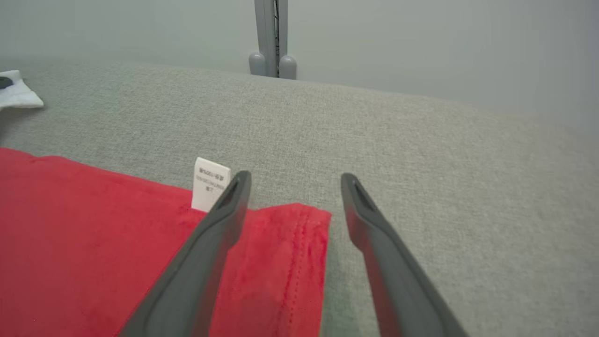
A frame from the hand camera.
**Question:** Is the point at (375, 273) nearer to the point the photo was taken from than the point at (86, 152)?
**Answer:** Yep

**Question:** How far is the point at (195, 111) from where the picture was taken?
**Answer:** Approximately 7.8 inches

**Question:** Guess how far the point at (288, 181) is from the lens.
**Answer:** Approximately 6.1 inches

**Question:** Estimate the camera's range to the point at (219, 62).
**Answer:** Approximately 21.0 inches

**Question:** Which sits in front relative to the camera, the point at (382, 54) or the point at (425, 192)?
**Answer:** The point at (425, 192)

